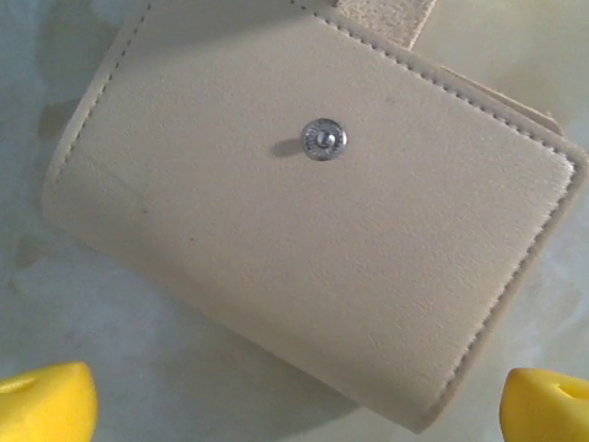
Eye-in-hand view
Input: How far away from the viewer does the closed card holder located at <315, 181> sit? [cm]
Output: 10.4 centimeters
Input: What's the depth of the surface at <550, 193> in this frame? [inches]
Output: 4.0 inches
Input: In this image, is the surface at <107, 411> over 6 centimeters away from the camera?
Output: yes
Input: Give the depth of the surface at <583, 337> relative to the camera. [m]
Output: 0.119 meters
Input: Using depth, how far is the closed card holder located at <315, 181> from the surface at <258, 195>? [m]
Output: 0.013 meters
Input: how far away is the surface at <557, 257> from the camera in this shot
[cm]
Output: 11.9 centimeters
